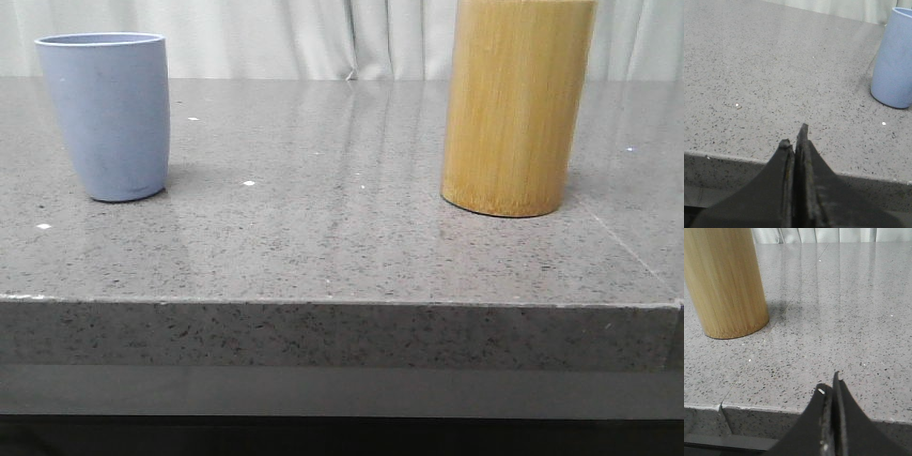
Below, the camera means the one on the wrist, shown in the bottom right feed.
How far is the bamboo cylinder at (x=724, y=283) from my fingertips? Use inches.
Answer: Roughly 7.3in.
